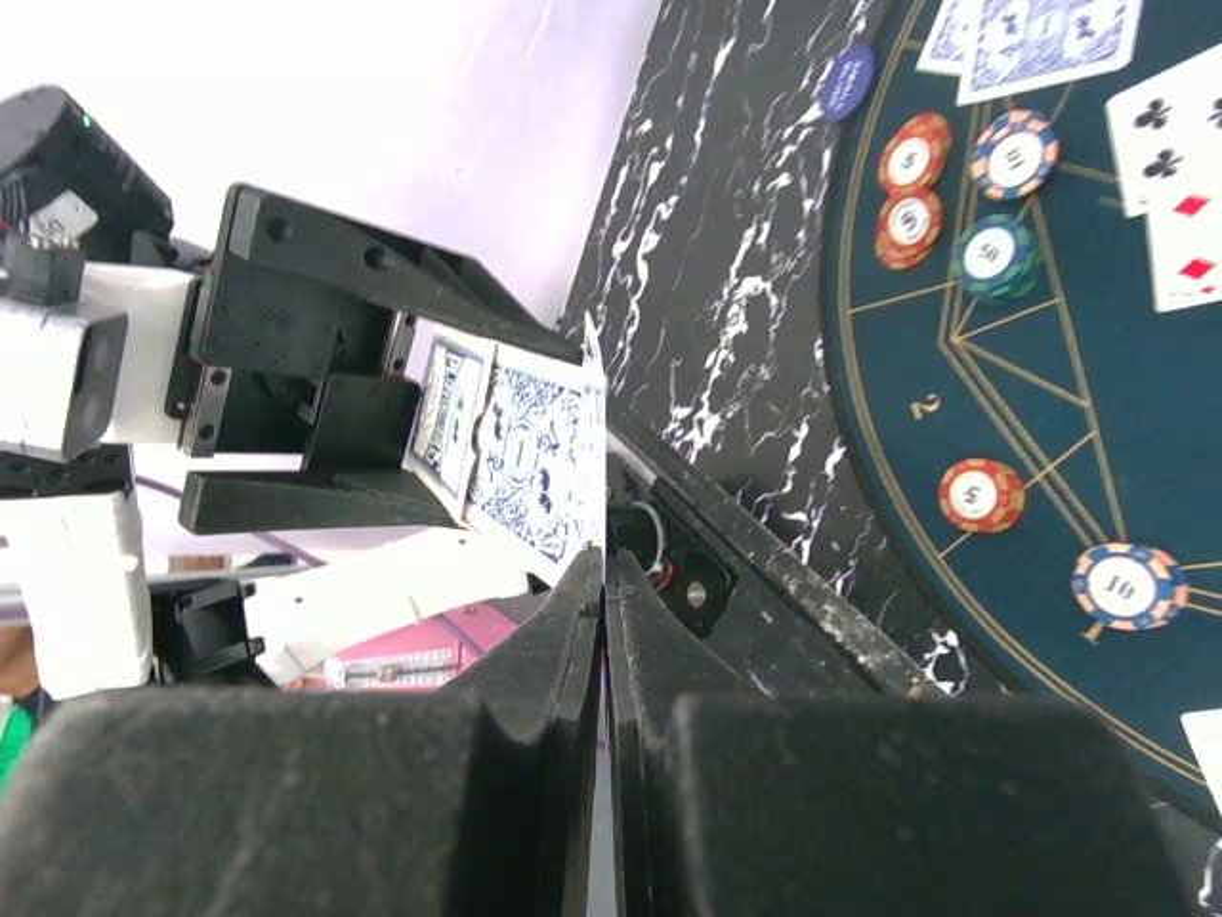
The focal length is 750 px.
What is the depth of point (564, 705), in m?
0.074
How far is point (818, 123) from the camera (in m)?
0.525
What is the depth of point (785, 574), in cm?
54.9
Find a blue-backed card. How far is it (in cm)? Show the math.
Location: (1028, 46)
Edge pixels: (967, 52), (1131, 52)
Size in the image = 1131 - 967 = 164 px
Actual size ≈ 8.7 cm
Depth = focal length · actual size / size in the image = 750 · 8.7 / 164 = 39.8 cm
